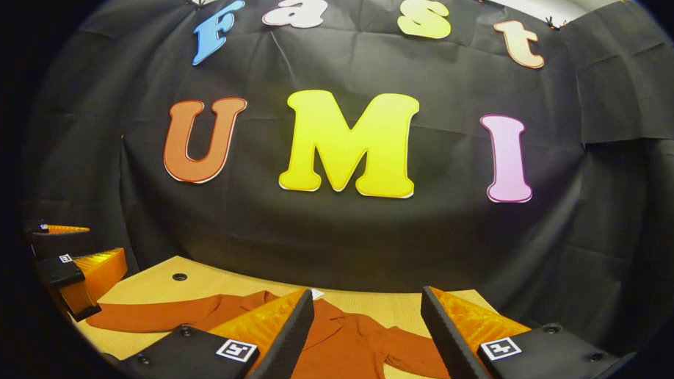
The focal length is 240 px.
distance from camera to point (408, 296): 26 inches
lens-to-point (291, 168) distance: 25 inches
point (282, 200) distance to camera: 25 inches
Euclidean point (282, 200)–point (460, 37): 36 inches
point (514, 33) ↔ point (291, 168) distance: 45 inches
